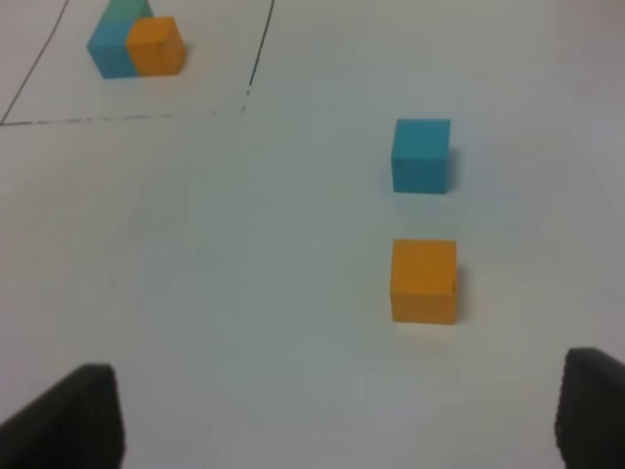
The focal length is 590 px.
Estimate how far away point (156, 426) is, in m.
0.357
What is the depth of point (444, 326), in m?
0.367
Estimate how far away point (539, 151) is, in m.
0.440
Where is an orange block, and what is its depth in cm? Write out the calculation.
Pixel: (424, 264)
Edge pixels: (422, 321), (424, 240)
Size in the image = √((424 - 422)² + (321 - 240)²) = 81 px
Real size ≈ 5.0 cm
Depth = focal length × real size / size in the image = 590 × 5.0 / 81 = 36.4 cm
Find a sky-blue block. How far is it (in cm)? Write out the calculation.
Pixel: (420, 158)
Edge pixels: (419, 192), (421, 119)
Size in the image = √((421 - 419)² + (192 - 119)²) = 73 px
Real size ≈ 5.3 cm
Depth = focal length × real size / size in the image = 590 × 5.3 / 73 = 42.8 cm
